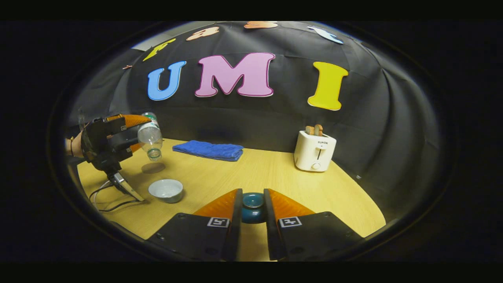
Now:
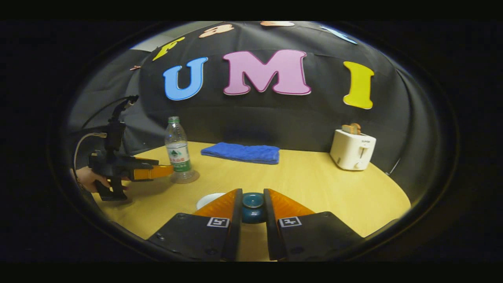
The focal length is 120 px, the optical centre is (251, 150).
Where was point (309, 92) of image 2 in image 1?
[271, 94]
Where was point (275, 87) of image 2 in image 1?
[239, 89]
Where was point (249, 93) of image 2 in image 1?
[216, 95]
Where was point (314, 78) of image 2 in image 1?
[278, 80]
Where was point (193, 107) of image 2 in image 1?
[169, 107]
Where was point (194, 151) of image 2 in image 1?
[166, 147]
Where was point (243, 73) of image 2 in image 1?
[213, 76]
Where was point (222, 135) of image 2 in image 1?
[192, 133]
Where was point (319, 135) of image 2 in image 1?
[282, 136]
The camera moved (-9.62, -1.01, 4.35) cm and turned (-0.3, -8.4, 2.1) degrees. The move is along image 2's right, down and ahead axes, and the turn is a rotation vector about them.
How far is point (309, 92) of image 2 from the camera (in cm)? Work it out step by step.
Match in image 1: (271, 94)
Lens distortion: too large to triangulate
Depth ≈ 39.6 cm
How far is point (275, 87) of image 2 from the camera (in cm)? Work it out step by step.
Match in image 1: (239, 89)
Lens distortion: too large to triangulate
Depth ≈ 42.1 cm
